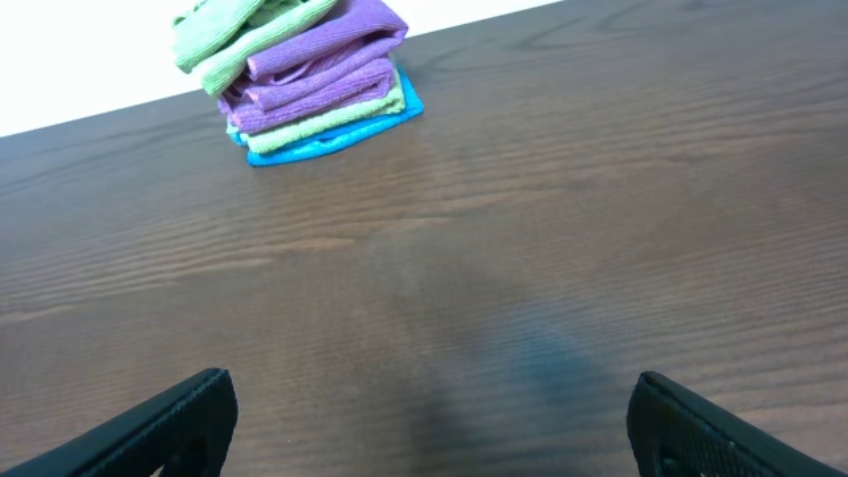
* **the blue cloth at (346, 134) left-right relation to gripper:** Left.
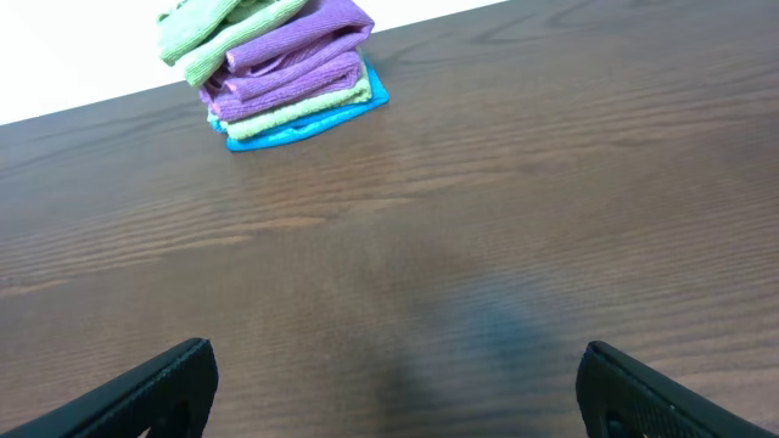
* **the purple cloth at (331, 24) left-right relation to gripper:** Left.
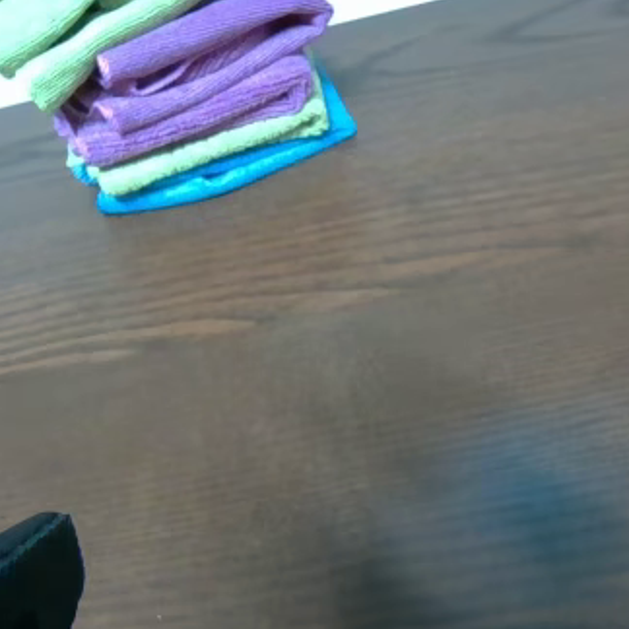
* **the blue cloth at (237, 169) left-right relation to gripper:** Left.
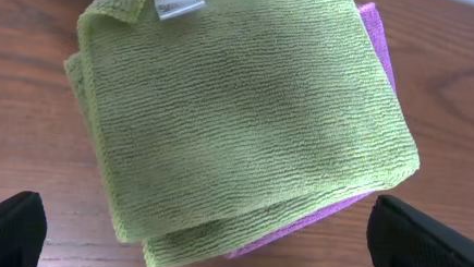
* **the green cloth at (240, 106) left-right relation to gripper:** Right.
